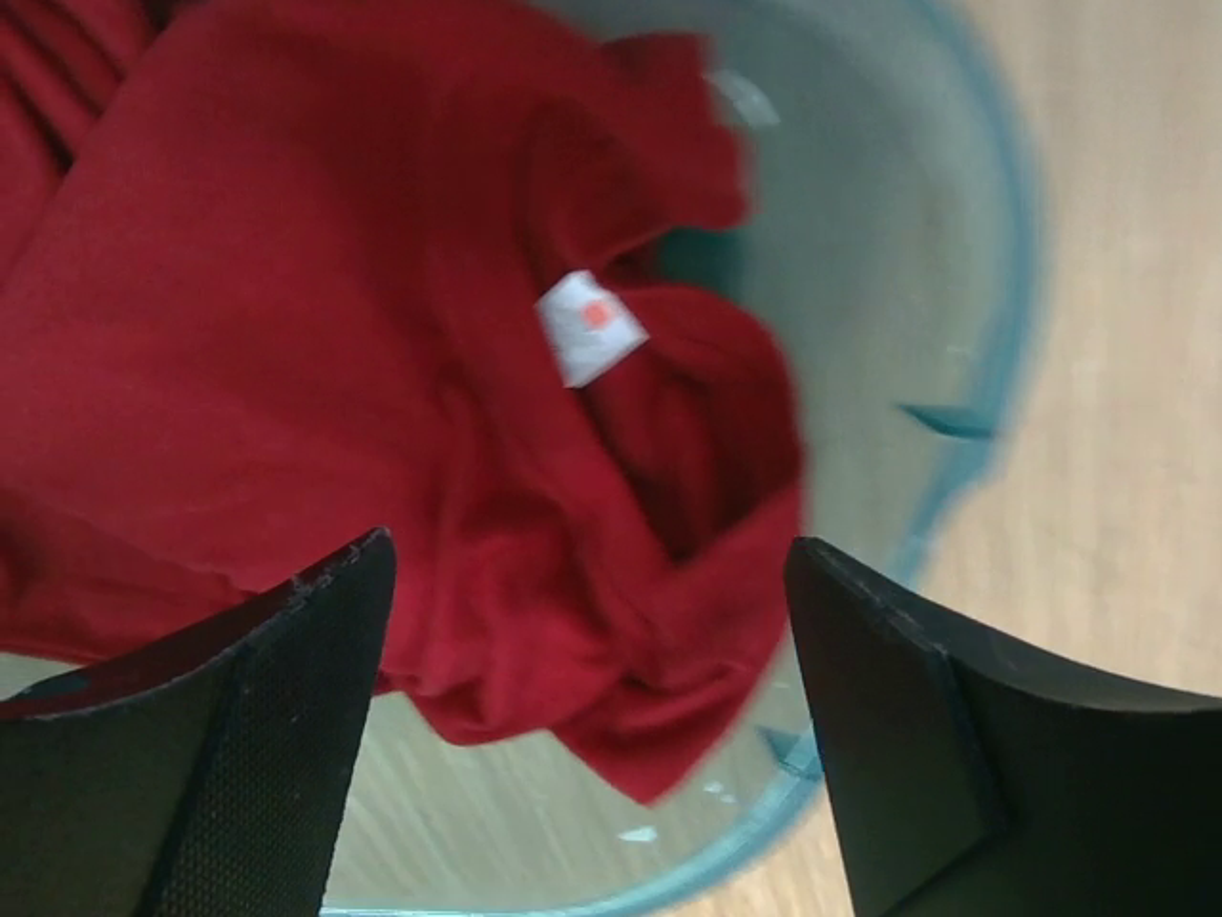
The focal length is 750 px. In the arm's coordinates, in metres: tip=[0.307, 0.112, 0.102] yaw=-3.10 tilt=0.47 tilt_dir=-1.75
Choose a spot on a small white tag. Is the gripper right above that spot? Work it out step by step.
Small white tag: pixel (592, 329)
Spot straight below the gripper: (572, 434)
Gap right in the picture ≈ 0.007 m
Gap up in the picture ≈ 0.028 m
Picture right, in the arm's axes = (cos(yaw), sin(yaw)) = (cos(-3.10), sin(-3.10)) = (-0.999, -0.042)
Picture up, in the arm's axes = (-sin(yaw), cos(yaw)) = (0.042, -0.999)
Move = gap right × picture right + gap up × picture up = 0.007 × (-0.999, -0.042) + 0.028 × (0.042, -0.999) = (-0.006, -0.028) m
New position = tip + move = (0.307, 0.112) + (-0.006, -0.028) = (0.301, 0.084) m
Length of the move = √((-0.006)² + (-0.028)²) = 0.029 m
Lined up (within 0.02 m)? 0.029 ≥ 0.02, so no
